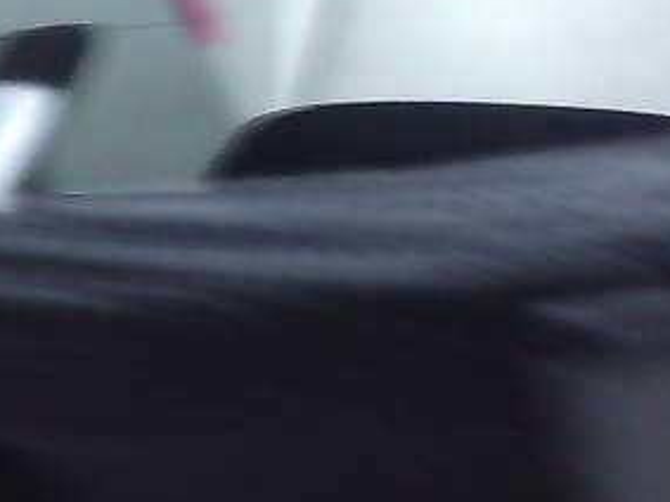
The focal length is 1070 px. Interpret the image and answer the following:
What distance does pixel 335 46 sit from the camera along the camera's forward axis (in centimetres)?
157.6

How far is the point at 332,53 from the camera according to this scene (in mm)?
1568

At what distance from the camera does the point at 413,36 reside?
154.1 centimetres

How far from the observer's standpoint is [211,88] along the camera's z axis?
1.26 meters

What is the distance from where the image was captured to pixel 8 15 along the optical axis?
47.91 inches

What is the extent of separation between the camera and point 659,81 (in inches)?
54.43

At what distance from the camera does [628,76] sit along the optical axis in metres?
1.40
